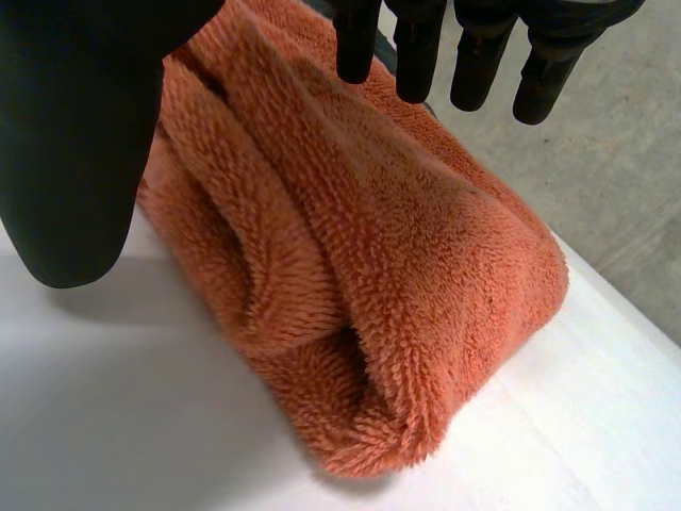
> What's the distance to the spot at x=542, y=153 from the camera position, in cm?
Roughly 71 centimetres
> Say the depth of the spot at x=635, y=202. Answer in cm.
Roughly 61 centimetres
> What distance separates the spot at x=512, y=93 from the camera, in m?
Roughly 0.75 metres
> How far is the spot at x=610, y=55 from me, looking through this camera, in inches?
Roughly 26 inches
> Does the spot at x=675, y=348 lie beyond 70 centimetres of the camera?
No
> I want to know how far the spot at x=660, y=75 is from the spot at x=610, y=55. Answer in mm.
Roughly 80 millimetres
